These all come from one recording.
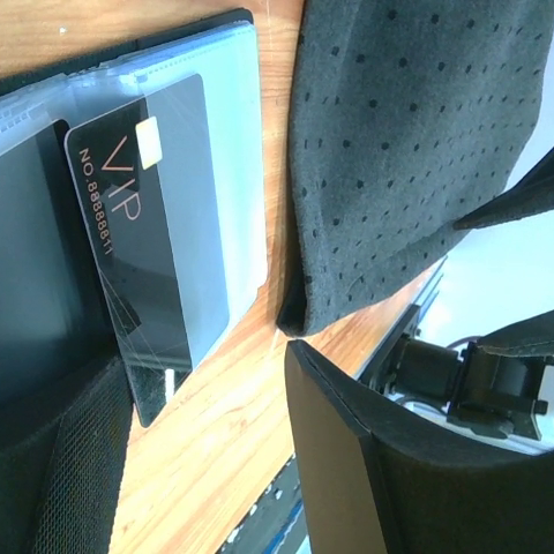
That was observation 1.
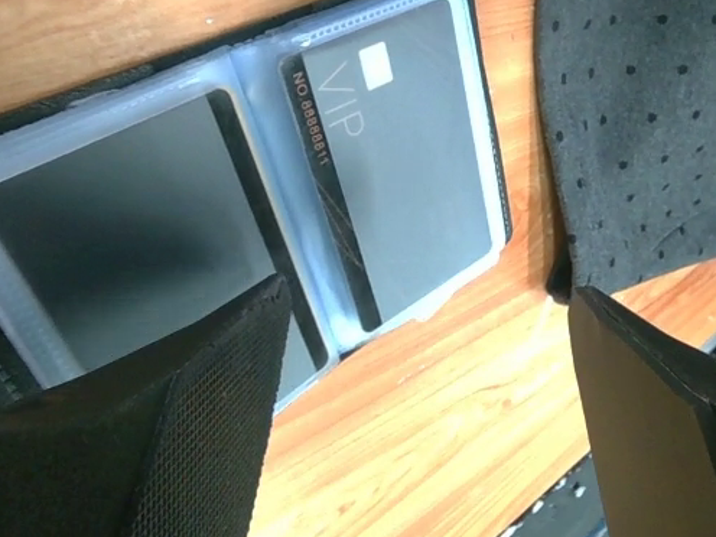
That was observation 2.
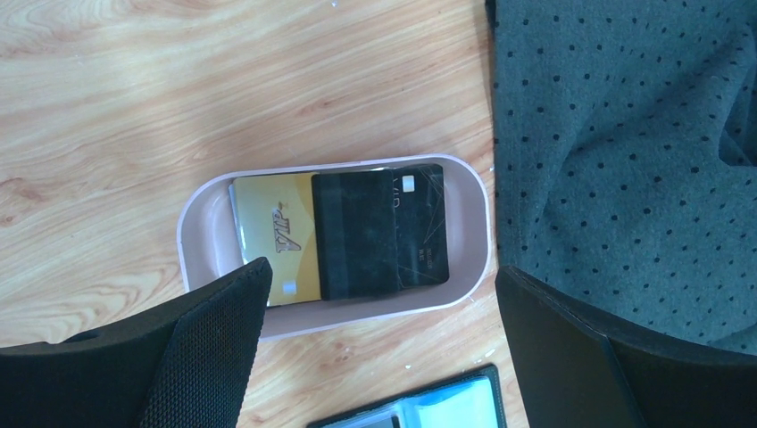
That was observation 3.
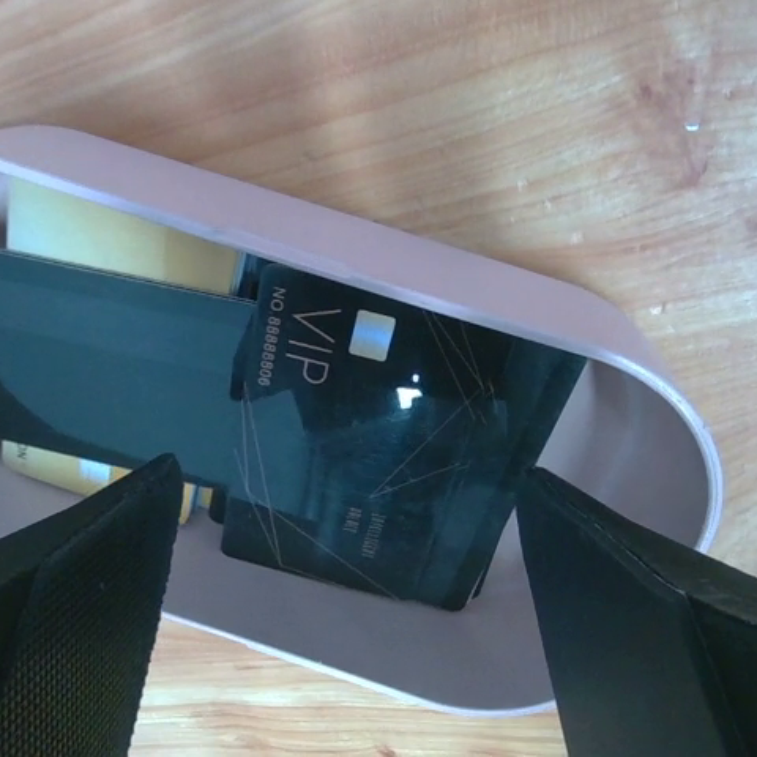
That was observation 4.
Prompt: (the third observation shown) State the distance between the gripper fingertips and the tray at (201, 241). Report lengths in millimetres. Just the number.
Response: 153

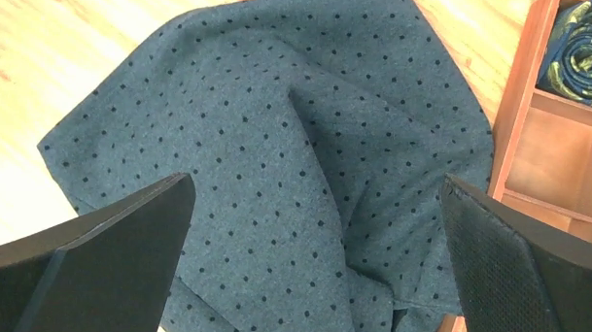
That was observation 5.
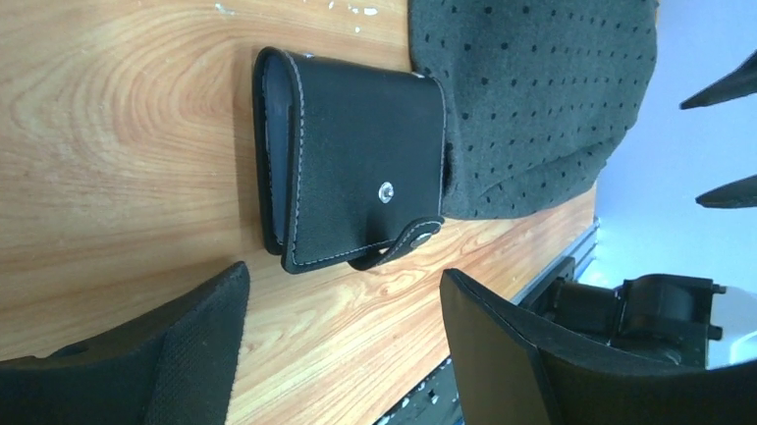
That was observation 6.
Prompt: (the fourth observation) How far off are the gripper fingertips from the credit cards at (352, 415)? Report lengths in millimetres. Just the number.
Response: 17

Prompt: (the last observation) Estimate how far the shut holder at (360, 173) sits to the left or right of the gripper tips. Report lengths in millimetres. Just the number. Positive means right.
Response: 5

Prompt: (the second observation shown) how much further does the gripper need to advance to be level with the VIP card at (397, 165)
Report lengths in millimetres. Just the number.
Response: 41

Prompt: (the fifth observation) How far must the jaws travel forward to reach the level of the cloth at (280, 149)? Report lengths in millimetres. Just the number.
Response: 101

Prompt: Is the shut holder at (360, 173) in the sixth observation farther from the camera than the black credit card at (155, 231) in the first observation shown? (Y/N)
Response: Y

